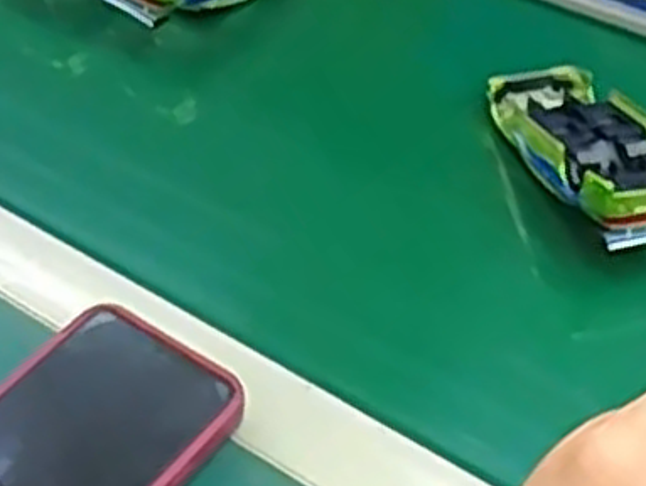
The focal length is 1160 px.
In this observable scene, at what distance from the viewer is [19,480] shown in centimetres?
41.3

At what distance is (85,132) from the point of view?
2.257 feet

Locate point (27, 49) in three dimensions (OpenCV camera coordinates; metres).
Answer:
(-0.176, -0.115, 0.679)

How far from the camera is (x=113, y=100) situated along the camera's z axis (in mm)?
684

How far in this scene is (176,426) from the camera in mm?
427

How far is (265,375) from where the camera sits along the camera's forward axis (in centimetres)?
45.9

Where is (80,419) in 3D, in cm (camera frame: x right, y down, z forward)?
(-9.1, 6.6, 42.8)

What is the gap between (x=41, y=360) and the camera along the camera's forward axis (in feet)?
1.476

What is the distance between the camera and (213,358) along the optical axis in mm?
454

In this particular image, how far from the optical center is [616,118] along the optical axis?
1.781 feet

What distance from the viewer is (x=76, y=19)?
67.5 centimetres
